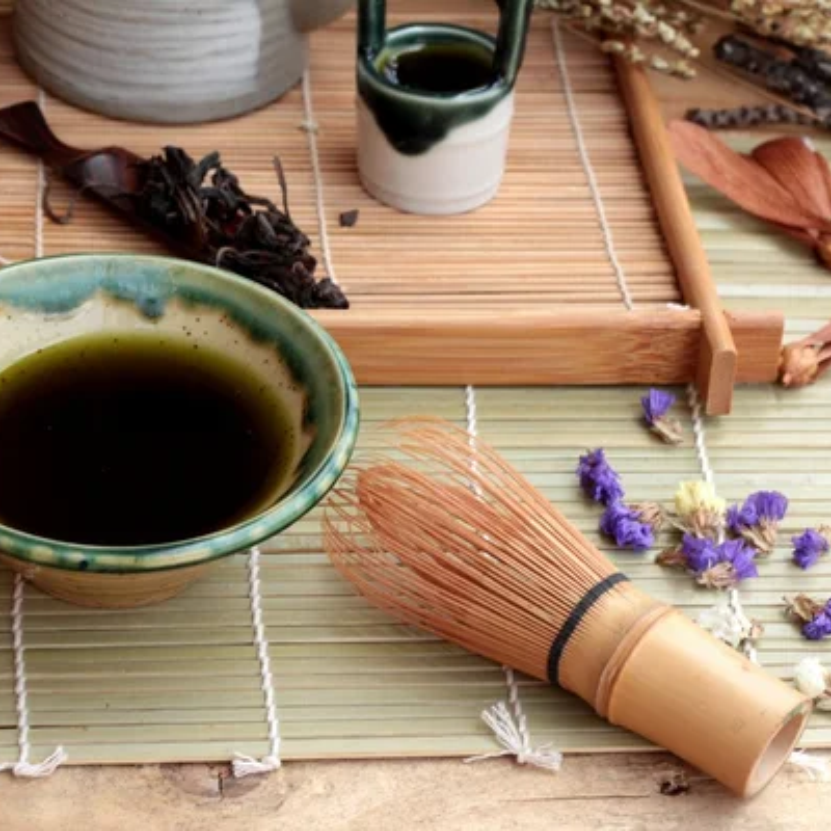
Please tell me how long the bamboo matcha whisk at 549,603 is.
106 millimeters
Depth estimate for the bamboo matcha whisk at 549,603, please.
533 millimeters
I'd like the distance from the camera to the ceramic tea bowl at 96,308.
566 millimeters
